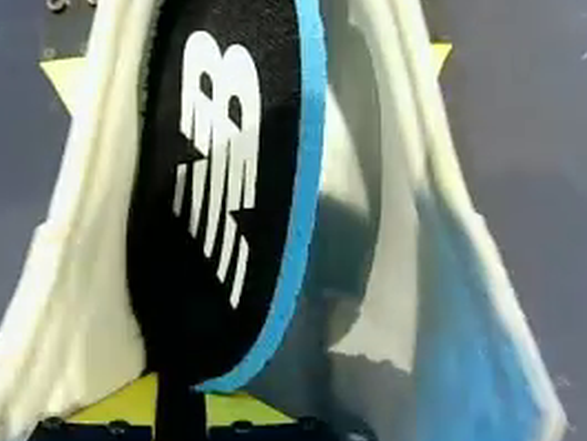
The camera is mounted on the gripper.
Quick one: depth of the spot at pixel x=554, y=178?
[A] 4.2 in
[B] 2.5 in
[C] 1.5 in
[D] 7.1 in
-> [D] 7.1 in
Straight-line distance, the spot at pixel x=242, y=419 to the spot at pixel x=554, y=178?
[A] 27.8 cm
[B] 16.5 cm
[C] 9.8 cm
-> [B] 16.5 cm
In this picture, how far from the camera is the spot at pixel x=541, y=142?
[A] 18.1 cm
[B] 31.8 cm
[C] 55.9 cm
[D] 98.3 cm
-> [A] 18.1 cm
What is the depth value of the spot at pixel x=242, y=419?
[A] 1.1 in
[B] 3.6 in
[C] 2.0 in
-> [B] 3.6 in
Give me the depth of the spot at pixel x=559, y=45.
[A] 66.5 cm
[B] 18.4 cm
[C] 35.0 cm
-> [B] 18.4 cm
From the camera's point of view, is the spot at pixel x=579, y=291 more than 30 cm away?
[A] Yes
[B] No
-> [B] No
